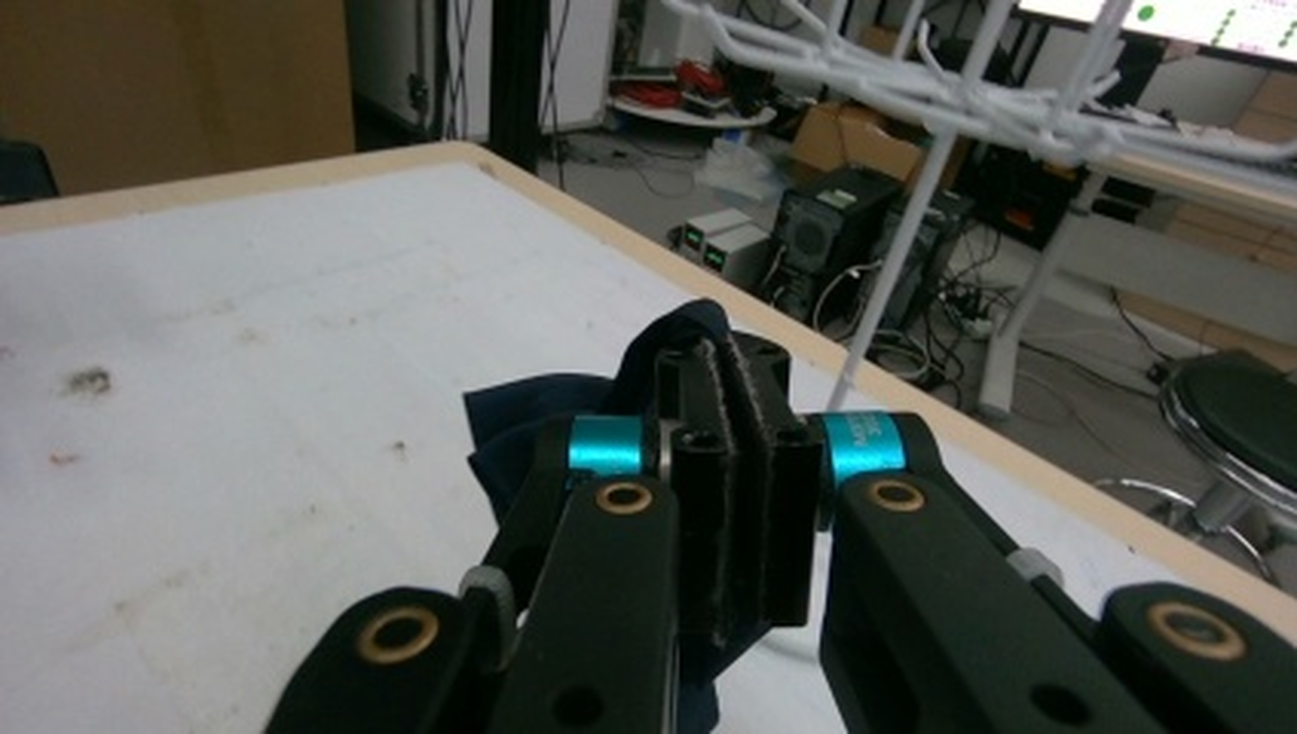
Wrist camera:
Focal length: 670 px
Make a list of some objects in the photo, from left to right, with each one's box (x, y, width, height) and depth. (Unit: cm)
- white desk: [0, 144, 1297, 587]; 32.8 cm
- cardboard box: [0, 0, 355, 193]; 150.3 cm
- white desk: [612, 98, 165, 34]; 279.0 cm
- cardboard box: [789, 101, 181, 89]; 251.4 cm
- cardboard box: [860, 24, 39, 31]; 280.4 cm
- white desk: [979, 156, 318, 263]; 148.4 cm
- black round stool: [1095, 352, 202, 232]; 92.8 cm

